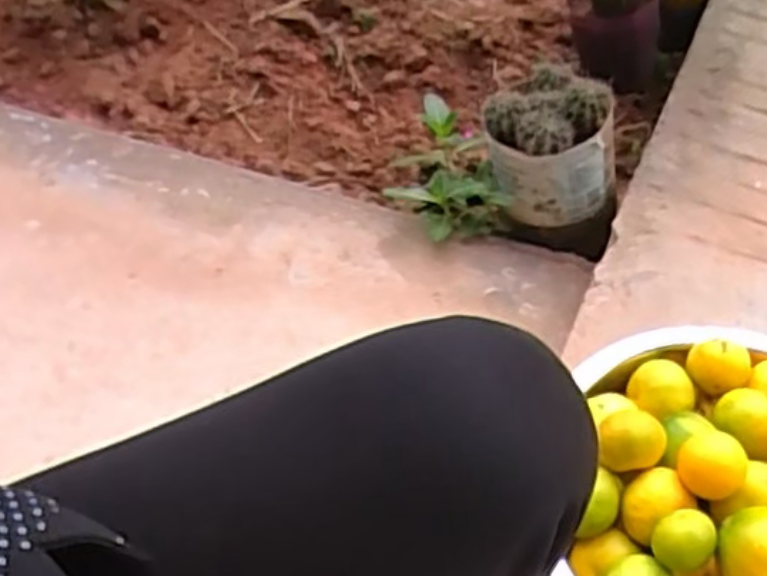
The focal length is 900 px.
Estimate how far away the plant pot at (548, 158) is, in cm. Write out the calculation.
Opposite edges: (548, 66), (548, 230)
Real size ~ 20.1 cm
Size in pixels = 230 - 66 = 164 px
Depth = focal length * real size / size in pixels = 900 * 20.1 / 164 = 110.3 cm
